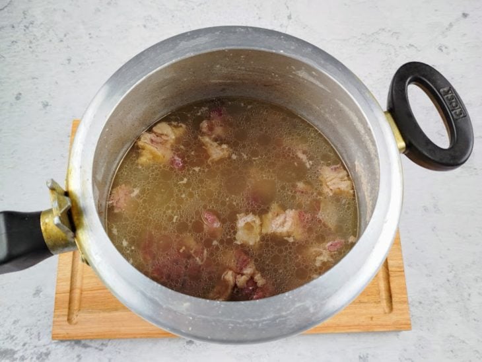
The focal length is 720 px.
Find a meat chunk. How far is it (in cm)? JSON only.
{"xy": [241, 280], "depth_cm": 56.0}
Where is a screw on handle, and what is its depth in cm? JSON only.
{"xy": [445, 109], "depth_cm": 55.8}
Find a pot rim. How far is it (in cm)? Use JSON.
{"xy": [228, 312], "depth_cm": 48.5}
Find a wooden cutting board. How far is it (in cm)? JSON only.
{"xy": [118, 321], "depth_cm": 63.5}
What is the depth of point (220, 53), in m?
0.56
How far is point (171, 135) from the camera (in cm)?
61.2
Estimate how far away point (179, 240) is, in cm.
57.5
